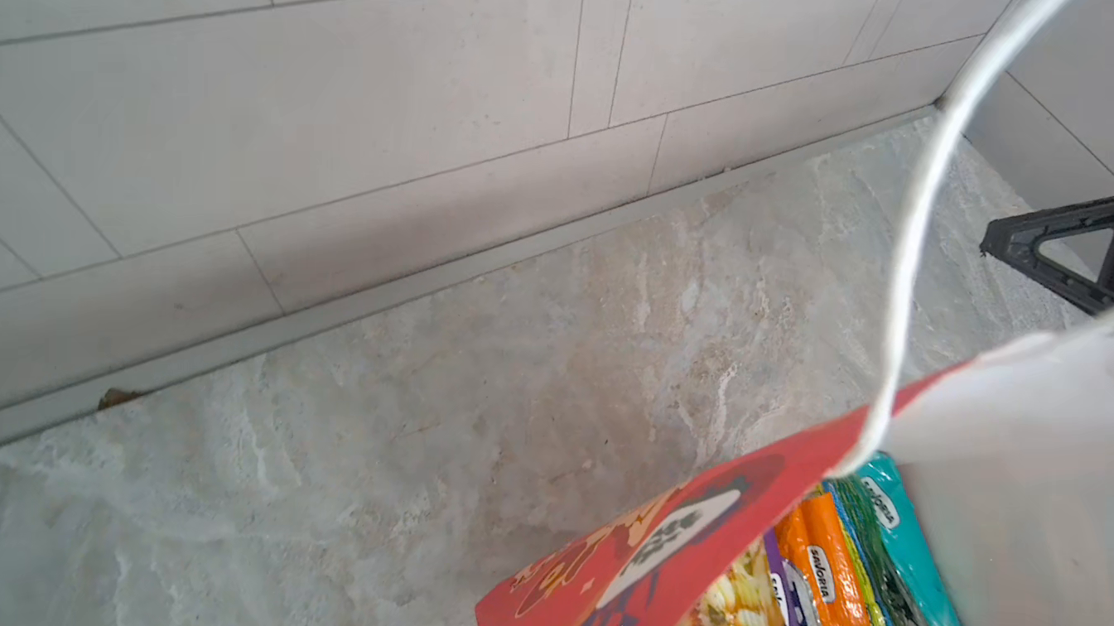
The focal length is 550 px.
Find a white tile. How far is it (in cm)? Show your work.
Position in the image: (199, 127)
Edge pixels: (268, 10), (295, 209)
Apparent size = √((295 − 268)² + (209 − 10)²) = 201 px
Actual size ≈ 11.3 cm
Distance from the camera = focal length × actual size / apparent size = 550 × 11.3 / 201 = 30.9 cm
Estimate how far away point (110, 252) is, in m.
0.322
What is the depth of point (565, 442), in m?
0.393
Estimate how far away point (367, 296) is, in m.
0.420
